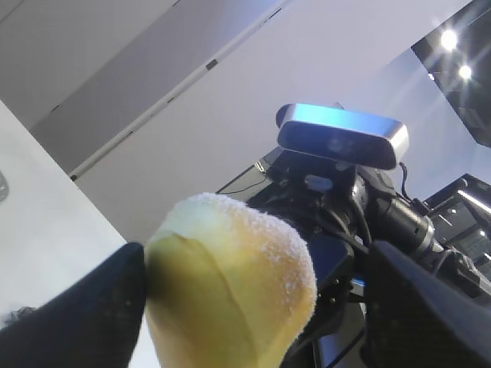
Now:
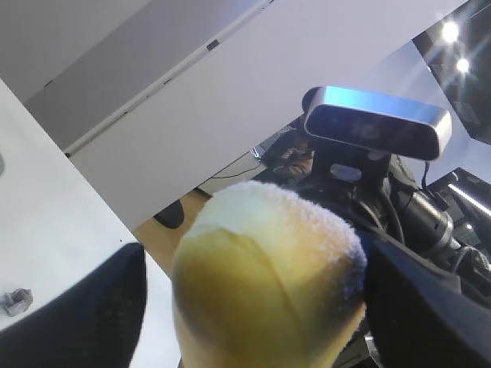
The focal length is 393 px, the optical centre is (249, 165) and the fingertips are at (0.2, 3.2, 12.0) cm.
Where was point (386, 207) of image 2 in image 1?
[355, 213]
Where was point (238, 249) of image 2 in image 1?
[187, 251]
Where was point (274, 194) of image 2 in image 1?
[221, 204]
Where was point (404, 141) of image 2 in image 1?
[363, 152]
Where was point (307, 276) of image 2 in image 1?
[248, 273]
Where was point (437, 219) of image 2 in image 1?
[417, 224]
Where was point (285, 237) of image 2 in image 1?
[229, 240]
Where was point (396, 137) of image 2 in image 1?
[356, 149]
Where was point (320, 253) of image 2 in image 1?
[261, 253]
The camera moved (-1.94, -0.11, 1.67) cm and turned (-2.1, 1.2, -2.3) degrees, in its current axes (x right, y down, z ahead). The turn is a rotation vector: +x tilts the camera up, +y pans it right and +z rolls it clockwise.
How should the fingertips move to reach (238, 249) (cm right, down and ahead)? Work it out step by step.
In image 1: (187, 251)
Lens distortion: small
Without the rotation = (187, 251) rotated by (2.1, -1.2, 2.3) degrees = (176, 234)
Shift in x = 176 - 238 = -62 px
Pixels from centre = 176 - 249 = -73 px
Depth = (focal length * move right - pixels from centre * move ahead) / shift = (393 * (-1.94) - (-73) * 1.67) / (-62) = (-762.42 - (-121.91)) / (-62) = -640.51 / (-62) = 10.3 cm
Right of the camera = (x - centre x) * depth / focal length = (238 - 249) * 10.3 / 393 = -0.3 cm
Down from the camera = (y - centre y) * depth / focal length = (249 - 165) * 10.3 / 393 = 2.2 cm
Offset = (right, down, depth) - fingertips = (-0.3, 2.2, 10.3) - (0.2, 3.2, 12.0) = (-0.5, -1.0, -1.7) cm
Between the fingers? maybe
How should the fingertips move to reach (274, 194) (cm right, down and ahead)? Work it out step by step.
In image 1: (221, 204)
Lens distortion: small
Without the rotation = (221, 204) rotated by (2.1, -1.2, 2.3) degrees = (212, 188)
Shift in x = 212 - 274 = -62 px
Pixels from centre = 212 - 249 = -37 px
Depth = (focal length * move right - pixels from centre * move ahead) / shift = (393 * (-1.94) - (-37) * 1.67) / (-62) = (-762.42 - (-61.79)) / (-62) = -700.63 / (-62) = 11.3 cm
Right of the camera = (x - centre x) * depth / focal length = (274 - 249) * 11.3 / 393 = 0.7 cm
Down from the camera = (y - centre y) * depth / focal length = (194 - 165) * 11.3 / 393 = 0.8 cm
Offset = (right, down, depth) - fingertips = (0.7, 0.8, 11.3) - (0.2, 3.2, 12.0) = (0.5, -2.4, -0.7) cm
Between the fingers? no
